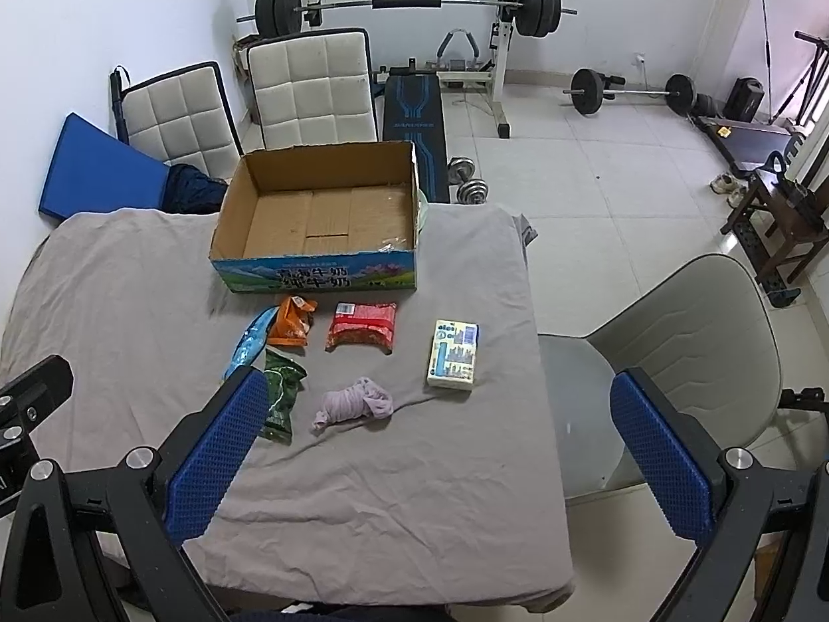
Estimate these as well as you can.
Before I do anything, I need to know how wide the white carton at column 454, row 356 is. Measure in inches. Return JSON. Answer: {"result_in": 2.6}
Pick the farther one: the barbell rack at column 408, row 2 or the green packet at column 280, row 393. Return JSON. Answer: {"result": "barbell rack"}
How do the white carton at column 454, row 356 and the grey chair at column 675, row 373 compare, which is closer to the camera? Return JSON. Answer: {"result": "white carton"}
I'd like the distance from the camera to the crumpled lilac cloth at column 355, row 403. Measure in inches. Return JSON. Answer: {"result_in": 20.9}
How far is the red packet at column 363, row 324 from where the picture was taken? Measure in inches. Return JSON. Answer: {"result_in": 24.5}
